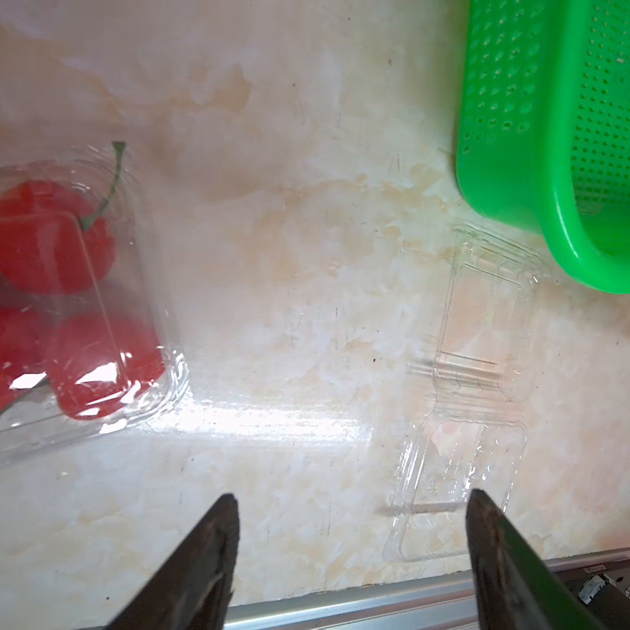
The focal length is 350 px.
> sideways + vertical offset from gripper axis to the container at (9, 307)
left 12.2 cm and up 3.2 cm
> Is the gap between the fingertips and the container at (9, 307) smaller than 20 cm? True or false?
true
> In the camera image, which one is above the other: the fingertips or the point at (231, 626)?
the fingertips
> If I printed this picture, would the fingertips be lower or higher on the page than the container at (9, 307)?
lower
